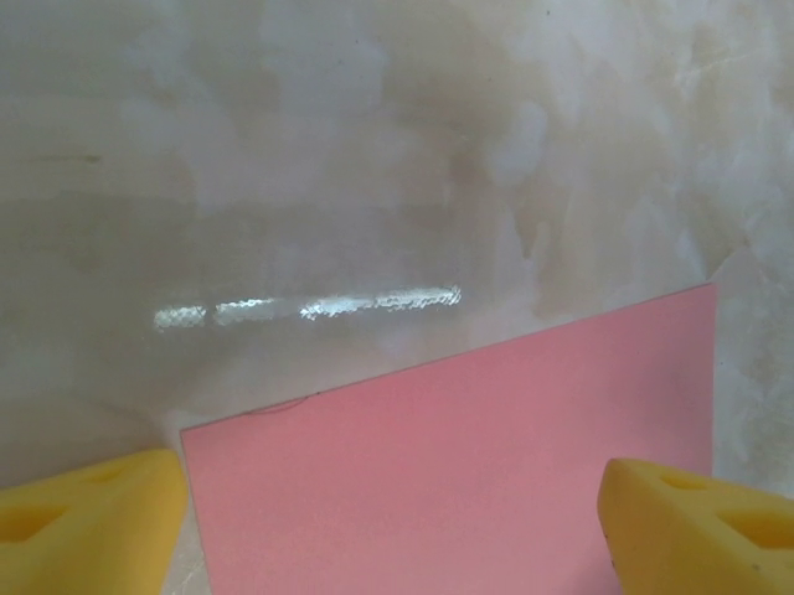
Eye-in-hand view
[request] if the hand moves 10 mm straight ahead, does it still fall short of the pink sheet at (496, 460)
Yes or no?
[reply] Yes.
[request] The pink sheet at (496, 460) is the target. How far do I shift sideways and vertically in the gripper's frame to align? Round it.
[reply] 1 in right, 1 in down.
